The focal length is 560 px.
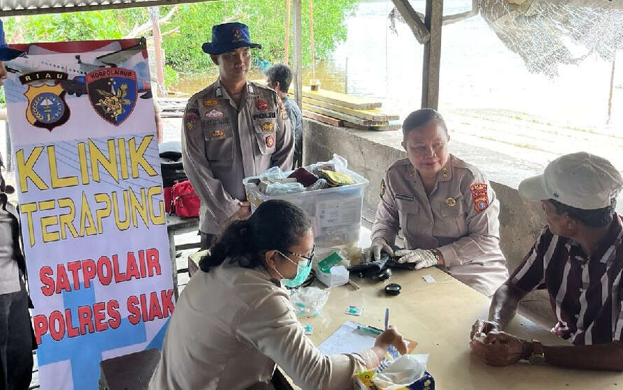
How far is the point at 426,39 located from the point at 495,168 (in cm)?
102

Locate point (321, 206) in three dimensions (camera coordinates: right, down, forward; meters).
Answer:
(0.04, 0.05, 2.58)

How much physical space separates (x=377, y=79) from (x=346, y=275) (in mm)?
12990

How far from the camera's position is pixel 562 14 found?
10.7 ft

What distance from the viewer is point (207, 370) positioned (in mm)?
1584

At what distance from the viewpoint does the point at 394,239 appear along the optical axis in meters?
2.99

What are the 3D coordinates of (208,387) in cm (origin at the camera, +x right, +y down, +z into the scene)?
(-30, 56, 159)

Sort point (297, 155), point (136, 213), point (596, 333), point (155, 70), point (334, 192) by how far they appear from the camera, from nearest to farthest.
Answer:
point (596, 333)
point (334, 192)
point (136, 213)
point (297, 155)
point (155, 70)

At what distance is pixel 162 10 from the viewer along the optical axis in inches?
672

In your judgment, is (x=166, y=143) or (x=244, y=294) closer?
(x=244, y=294)

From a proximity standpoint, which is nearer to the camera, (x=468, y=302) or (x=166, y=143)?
(x=468, y=302)

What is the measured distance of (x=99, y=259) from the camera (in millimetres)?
2968

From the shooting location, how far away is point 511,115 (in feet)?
27.7

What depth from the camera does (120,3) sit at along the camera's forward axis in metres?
5.13

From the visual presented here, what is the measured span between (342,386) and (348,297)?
0.69 m

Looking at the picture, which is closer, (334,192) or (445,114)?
(334,192)

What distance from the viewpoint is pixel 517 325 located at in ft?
6.81

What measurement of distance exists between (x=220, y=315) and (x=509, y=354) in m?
0.88

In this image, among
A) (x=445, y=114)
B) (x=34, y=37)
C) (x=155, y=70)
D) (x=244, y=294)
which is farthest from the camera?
(x=155, y=70)

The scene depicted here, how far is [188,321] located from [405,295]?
0.97 m

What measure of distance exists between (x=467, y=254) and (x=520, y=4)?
174cm

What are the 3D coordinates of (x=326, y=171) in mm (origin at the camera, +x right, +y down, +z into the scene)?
(67, -105, 2621)

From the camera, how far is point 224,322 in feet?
5.10
